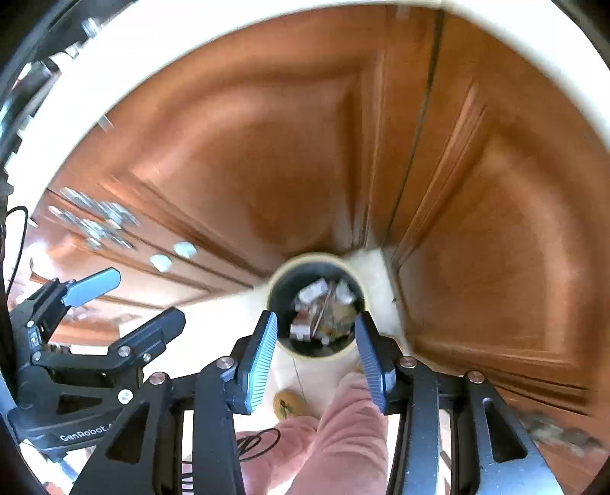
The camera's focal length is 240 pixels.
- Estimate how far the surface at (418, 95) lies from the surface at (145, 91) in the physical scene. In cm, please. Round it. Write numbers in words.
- twenty-six centimetres
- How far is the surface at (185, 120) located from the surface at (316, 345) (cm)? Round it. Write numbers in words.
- sixty-one centimetres
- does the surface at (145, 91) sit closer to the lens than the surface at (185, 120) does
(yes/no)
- yes
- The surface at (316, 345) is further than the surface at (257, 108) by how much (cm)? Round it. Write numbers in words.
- forty-five centimetres
